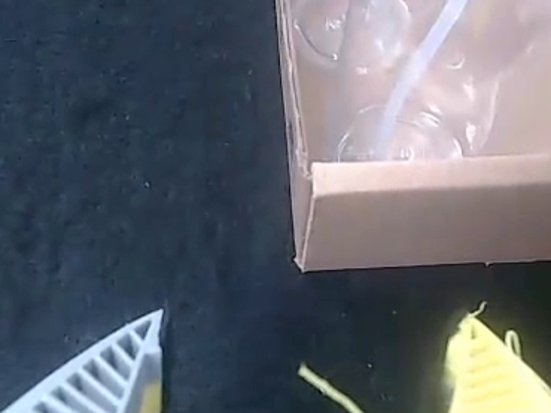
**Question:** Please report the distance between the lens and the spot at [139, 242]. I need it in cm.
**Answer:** 18.4 cm

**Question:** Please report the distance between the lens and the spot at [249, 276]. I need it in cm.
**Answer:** 18.1 cm

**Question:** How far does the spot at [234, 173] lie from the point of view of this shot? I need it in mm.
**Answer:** 194 mm

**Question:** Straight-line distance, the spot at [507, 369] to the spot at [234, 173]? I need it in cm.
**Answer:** 9.9 cm

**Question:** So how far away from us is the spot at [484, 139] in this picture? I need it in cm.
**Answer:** 20.3 cm

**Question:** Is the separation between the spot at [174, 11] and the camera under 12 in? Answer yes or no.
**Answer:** yes

